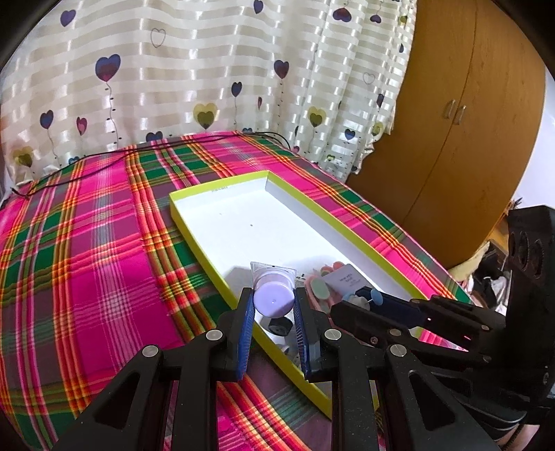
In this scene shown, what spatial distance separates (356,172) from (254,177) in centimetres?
82.5

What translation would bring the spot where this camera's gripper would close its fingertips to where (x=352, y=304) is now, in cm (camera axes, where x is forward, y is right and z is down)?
(0.0, 5.1, 0.8)

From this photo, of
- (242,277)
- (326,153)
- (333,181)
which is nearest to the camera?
(242,277)

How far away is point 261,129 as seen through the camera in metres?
0.65

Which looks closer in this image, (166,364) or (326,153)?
(166,364)

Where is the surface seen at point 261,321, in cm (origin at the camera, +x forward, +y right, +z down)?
(17.0, -1.3, 6.9)

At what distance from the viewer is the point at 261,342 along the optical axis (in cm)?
14.6

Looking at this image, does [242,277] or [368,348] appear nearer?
[368,348]

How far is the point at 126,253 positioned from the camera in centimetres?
18.9

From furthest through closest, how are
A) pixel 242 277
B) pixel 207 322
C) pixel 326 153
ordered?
pixel 326 153 > pixel 242 277 > pixel 207 322

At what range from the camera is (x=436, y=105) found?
1.942 ft

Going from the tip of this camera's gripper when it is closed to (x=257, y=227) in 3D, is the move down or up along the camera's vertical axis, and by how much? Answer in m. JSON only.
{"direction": "up", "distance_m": 0.049}

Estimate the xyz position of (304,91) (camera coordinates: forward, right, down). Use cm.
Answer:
(54.3, 8.6, -45.1)

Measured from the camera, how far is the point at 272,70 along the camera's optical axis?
0.51m

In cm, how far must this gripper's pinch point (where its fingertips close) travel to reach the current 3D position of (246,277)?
7.6

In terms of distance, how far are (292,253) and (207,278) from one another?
0.10 metres

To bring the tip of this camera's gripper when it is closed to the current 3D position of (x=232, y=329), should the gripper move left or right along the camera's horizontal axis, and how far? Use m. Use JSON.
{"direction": "left", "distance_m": 0.019}

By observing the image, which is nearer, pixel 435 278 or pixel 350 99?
pixel 435 278

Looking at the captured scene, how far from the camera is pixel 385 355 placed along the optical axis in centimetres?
6.7

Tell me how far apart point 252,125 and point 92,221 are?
555 mm

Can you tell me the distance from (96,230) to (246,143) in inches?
15.22

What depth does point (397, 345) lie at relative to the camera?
68 millimetres

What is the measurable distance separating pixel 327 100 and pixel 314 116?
7.9cm

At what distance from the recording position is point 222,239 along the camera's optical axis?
0.23 meters

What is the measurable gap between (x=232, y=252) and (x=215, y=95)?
0.47m

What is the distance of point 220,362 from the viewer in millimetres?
70

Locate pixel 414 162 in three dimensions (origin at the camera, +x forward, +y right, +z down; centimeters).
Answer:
(79.5, 63.8, -35.0)
